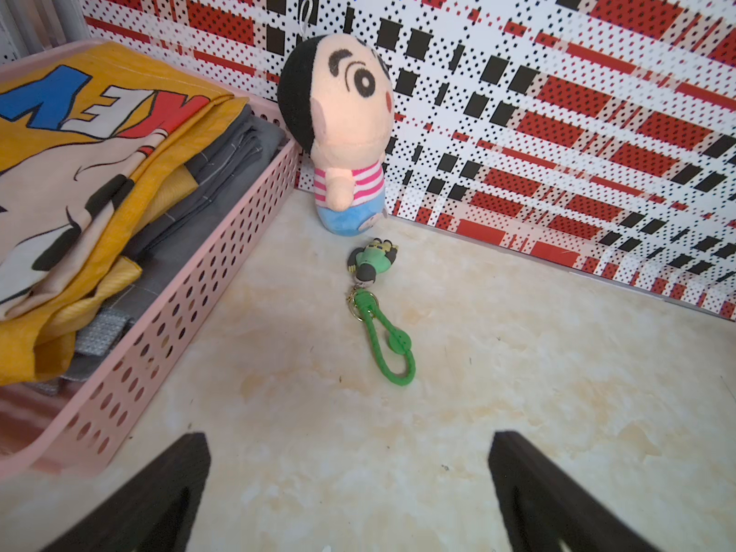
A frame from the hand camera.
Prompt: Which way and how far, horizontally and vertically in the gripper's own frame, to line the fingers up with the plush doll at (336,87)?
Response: Shift 0.4 in left and 3.9 in up.

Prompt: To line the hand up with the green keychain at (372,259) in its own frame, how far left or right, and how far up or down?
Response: Move 1.0 in right and 1.8 in down.

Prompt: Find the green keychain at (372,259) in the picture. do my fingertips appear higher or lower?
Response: In the picture, the fingertips appear lower than the green keychain at (372,259).

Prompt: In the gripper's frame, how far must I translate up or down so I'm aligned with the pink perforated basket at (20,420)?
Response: The gripper should go 3.0 in down.

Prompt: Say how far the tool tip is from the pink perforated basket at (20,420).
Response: That's about 9.1 in.

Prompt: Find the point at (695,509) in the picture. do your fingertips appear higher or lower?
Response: The fingertips are higher in the picture.

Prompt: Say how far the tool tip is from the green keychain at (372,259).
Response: That's about 9.3 in.

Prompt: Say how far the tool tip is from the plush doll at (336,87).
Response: That's about 9.4 in.

